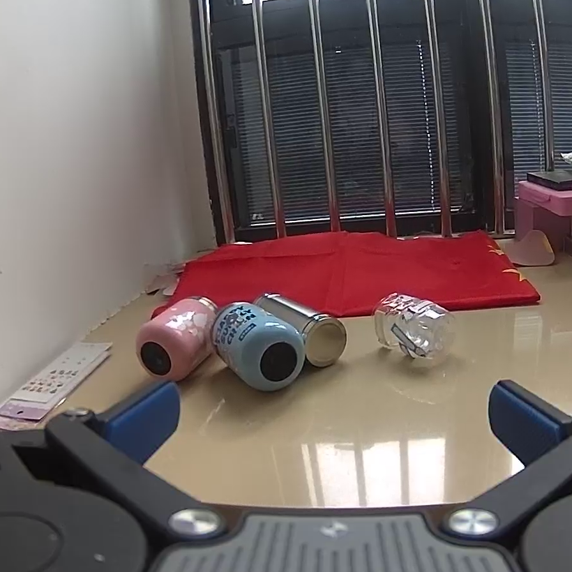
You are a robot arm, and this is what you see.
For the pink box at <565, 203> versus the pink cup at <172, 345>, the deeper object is the pink box.
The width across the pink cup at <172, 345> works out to 3.1 inches.
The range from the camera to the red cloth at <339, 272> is 33.3 inches.
